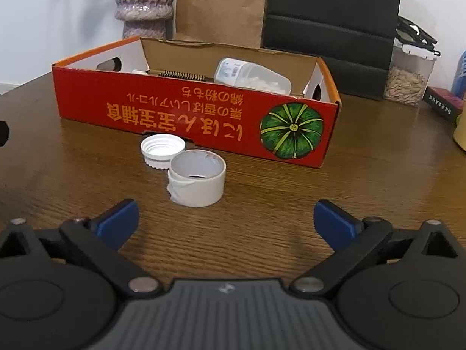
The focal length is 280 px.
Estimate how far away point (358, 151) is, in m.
0.312
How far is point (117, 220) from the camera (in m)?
0.105
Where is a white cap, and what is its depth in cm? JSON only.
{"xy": [158, 149], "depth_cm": 24.8}
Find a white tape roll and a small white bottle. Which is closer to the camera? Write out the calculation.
White tape roll: pixel (196, 190), depth ≈ 20.2 cm
Small white bottle: pixel (234, 72), depth ≈ 31.9 cm
Compare the depths: 20.2 < 31.9
Closer to the camera: white tape roll
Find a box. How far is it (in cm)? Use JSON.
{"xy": [291, 129], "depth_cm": 25.6}
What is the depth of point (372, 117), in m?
0.417
